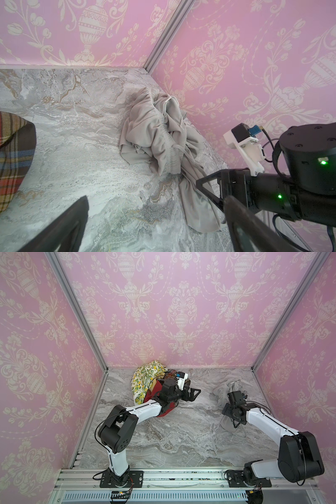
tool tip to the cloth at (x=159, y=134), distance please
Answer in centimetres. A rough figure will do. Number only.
23

